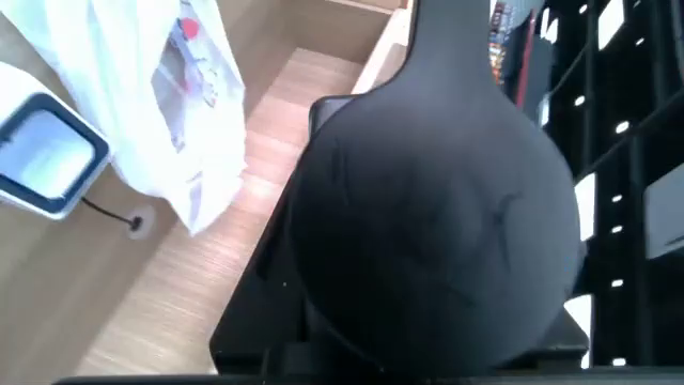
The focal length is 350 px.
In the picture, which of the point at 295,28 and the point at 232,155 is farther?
the point at 295,28

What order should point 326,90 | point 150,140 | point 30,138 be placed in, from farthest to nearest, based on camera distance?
point 326,90 → point 150,140 → point 30,138

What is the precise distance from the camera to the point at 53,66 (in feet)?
1.110

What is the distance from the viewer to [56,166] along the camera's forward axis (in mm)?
319

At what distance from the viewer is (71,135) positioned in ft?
1.066

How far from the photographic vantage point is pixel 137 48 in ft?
1.058

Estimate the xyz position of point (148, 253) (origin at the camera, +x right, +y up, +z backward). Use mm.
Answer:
(-331, -107, -594)

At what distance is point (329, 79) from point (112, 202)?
52.4 cm

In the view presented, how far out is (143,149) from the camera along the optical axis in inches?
15.14

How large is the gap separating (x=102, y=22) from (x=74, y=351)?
46.4 centimetres

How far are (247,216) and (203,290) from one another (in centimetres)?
14.6

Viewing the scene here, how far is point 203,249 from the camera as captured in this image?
614 millimetres

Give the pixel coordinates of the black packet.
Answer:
(429, 214)

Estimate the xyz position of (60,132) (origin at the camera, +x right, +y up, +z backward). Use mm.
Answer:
(-257, 55, -315)

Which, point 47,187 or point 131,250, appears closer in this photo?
point 47,187

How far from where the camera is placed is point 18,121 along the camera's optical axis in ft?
0.921

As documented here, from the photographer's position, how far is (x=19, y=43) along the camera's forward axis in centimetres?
31.3

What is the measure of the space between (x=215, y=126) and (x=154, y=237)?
0.791 ft
